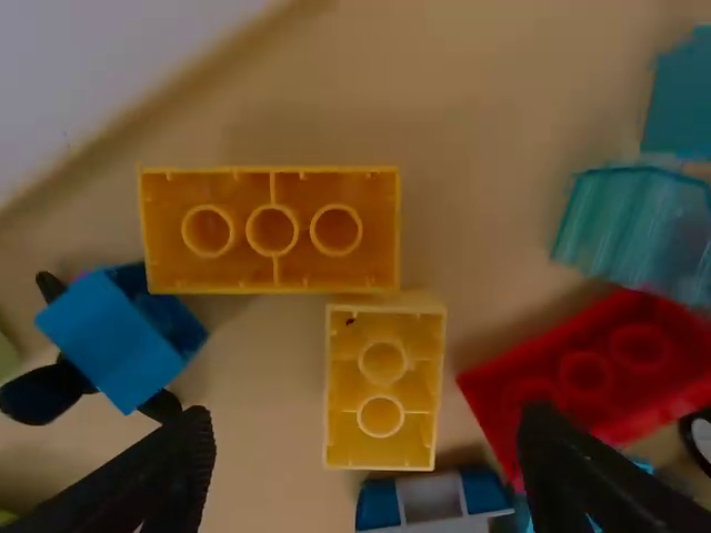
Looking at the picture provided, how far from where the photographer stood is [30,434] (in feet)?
0.487

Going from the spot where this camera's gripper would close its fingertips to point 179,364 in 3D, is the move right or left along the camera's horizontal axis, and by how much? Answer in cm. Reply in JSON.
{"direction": "left", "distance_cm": 4.9}

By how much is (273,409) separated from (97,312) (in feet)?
0.216

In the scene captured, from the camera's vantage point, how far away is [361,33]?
0.409 feet

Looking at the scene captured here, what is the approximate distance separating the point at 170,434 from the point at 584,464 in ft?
0.224

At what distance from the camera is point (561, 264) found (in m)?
0.140

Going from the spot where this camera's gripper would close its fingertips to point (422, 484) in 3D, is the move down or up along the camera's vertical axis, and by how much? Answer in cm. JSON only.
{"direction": "down", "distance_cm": 3.9}

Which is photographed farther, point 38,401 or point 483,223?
point 483,223

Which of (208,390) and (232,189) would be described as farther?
(208,390)

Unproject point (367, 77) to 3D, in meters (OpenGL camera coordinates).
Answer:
(0.001, 0.057, -0.127)

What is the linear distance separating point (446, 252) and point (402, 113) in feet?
0.146

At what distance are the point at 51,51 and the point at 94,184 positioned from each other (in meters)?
0.038

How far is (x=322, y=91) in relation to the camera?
0.419ft

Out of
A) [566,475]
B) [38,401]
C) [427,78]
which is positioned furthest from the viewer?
[427,78]

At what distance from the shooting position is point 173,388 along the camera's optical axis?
14.6 centimetres

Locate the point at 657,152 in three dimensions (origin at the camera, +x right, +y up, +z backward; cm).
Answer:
(8.7, 3.5, -12.8)

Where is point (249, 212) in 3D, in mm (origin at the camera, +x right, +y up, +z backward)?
(-31, 15, -115)

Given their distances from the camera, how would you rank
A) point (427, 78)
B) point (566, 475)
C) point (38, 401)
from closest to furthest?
1. point (566, 475)
2. point (38, 401)
3. point (427, 78)

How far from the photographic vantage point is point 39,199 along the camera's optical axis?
5.19 inches

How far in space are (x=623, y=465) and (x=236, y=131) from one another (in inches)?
4.86

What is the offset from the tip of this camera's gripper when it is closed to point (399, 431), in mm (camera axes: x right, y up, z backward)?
(10, -14, -35)

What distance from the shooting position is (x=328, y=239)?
0.116 meters

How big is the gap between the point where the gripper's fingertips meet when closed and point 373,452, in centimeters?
3.9

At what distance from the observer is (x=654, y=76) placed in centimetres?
12.9

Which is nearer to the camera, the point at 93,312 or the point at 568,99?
the point at 93,312

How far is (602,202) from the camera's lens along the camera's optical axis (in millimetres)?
123

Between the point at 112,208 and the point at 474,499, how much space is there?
149mm
